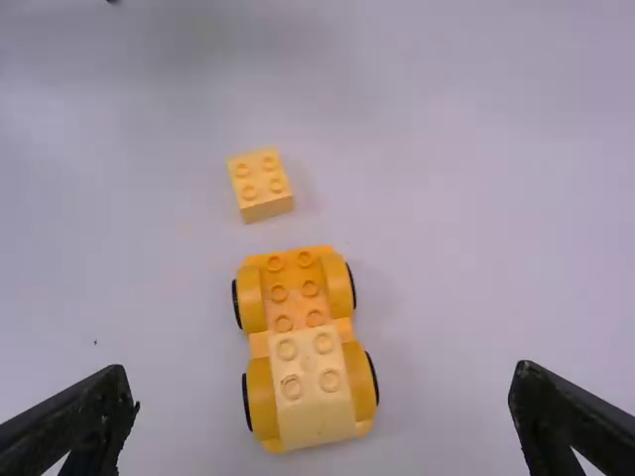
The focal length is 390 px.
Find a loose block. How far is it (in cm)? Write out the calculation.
Location: (260, 184)
Opposite edges: (251, 152), (270, 216)
Size in the image = √((270 − 251)² + (216 − 152)²) = 67 px
Actual size ≈ 4.0 cm
Distance from the camera = focal length × actual size ÷ size in the image = 390 × 4.0 ÷ 67 = 23.3 cm
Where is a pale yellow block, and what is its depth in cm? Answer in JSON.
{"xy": [313, 388], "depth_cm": 16.0}
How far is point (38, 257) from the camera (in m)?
0.221
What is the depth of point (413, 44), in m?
0.313
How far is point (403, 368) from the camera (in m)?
0.202
